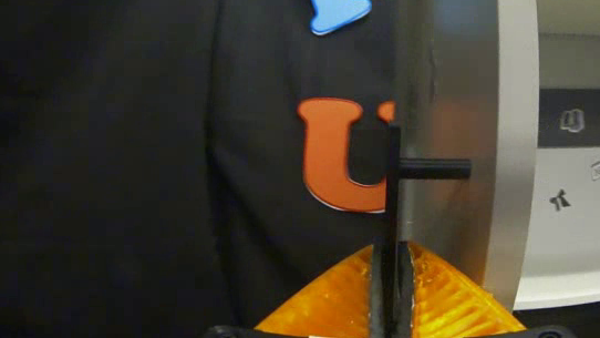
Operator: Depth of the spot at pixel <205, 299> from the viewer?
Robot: around 87.7 centimetres
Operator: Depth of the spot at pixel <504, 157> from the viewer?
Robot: around 10.3 centimetres
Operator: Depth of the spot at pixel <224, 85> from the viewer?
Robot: around 83.4 centimetres
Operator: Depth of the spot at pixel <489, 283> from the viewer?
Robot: around 11.4 centimetres
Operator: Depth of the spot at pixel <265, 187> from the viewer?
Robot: around 84.3 centimetres
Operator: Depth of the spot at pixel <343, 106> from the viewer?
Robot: around 75.7 centimetres
